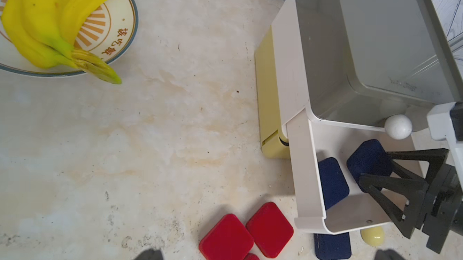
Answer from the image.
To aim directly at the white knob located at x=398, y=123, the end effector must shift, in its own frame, down.
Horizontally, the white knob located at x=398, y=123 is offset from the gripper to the right.
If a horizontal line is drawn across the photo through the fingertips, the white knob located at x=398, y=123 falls above it.
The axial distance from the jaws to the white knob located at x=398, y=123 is 17.6 cm.
